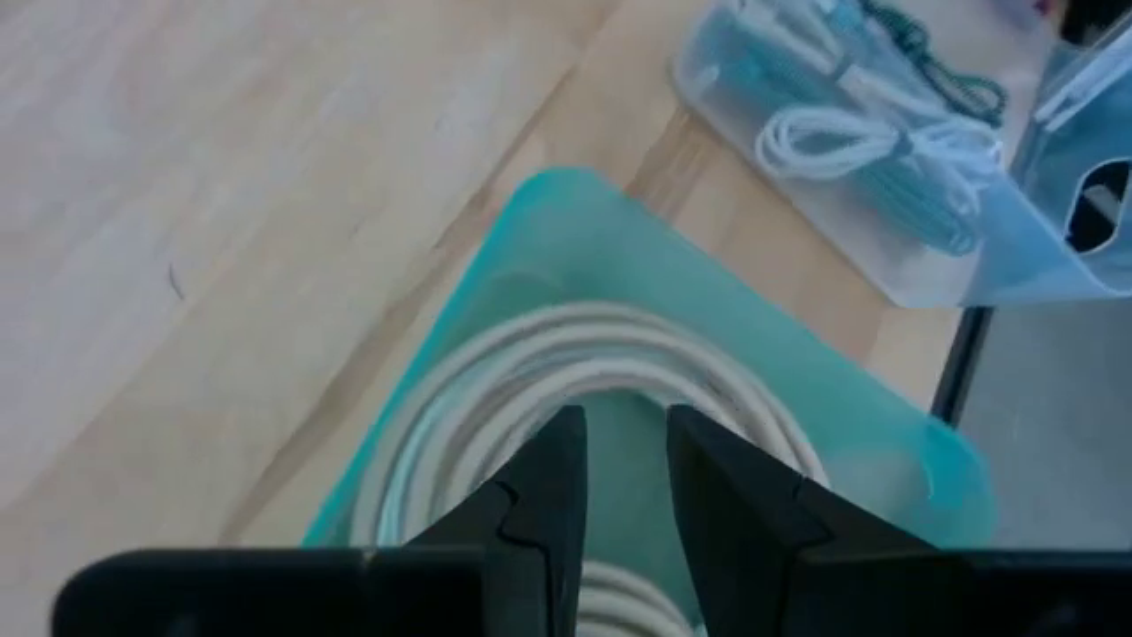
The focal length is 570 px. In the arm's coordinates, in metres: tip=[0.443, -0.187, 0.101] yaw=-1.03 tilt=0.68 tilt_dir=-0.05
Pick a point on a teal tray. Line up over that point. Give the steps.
Teal tray: at (584, 230)
Where the gripper would land: (497, 431)
Offset right in the picture ≈ 0.038 m
Offset up in the picture ≈ 0.079 m
Picture right, in the arm's axes = (cos(yaw), sin(yaw)) = (cos(-1.03), sin(-1.03)) = (0.515, -0.857)
Picture up, in the arm's axes = (-sin(yaw), cos(yaw)) = (0.857, 0.515)
Move = offset right · picture right + offset up · picture up = 0.038 · (0.515, -0.857) + 0.079 · (0.857, 0.515) = (0.087, 0.008) m
New position = tip + move = (0.443, -0.187) + (0.087, 0.008) = (0.530, -0.179) m
Length of the move = √(0.087² + 0.008²) = 0.087 m
Lined up already (within 0.02 m)? 0.087 ≥ 0.02, so no
